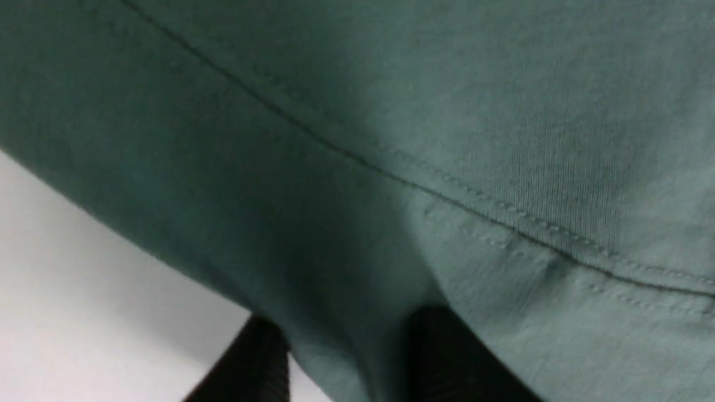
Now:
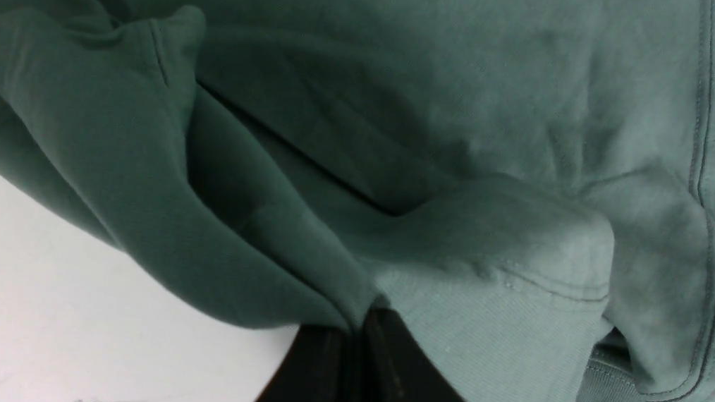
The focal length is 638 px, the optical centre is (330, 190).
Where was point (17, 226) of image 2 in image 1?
out of view
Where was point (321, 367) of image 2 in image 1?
on the gripper
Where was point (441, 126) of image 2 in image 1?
out of view
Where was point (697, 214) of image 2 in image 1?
out of view
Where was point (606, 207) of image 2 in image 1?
out of view
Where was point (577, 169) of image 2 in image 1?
out of view
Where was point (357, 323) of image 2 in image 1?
on the gripper
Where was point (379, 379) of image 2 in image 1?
on the gripper
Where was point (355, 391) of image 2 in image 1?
on the gripper
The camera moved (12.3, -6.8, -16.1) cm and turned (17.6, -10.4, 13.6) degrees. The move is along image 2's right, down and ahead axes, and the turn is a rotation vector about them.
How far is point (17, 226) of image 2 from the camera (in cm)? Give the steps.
Same point in image 1: out of view, so can't triangulate
Depth ≈ 25.2 cm
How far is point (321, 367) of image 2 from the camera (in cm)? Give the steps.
Same point in image 1: it moves with the camera, so can't triangulate
Depth ≈ 9.2 cm
